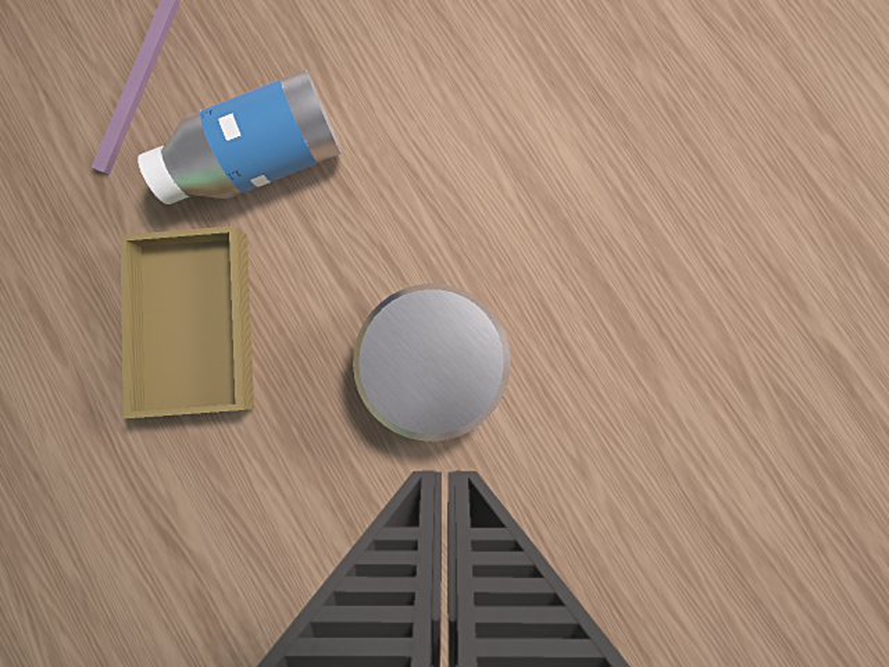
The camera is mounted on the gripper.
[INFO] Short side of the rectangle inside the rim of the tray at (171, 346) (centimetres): 6.1
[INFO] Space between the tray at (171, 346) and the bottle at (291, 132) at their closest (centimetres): 1.5
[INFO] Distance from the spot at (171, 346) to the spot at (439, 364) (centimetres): 16.6
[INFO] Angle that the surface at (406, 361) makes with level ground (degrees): 0
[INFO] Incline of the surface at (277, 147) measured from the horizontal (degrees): 50
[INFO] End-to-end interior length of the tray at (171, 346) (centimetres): 9.9
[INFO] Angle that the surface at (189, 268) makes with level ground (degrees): 0
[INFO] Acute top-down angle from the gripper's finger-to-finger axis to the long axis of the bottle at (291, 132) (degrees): 22
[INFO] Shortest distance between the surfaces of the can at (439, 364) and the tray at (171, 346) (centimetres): 6.7
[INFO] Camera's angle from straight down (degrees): 6
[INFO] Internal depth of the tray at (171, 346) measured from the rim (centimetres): 1.5
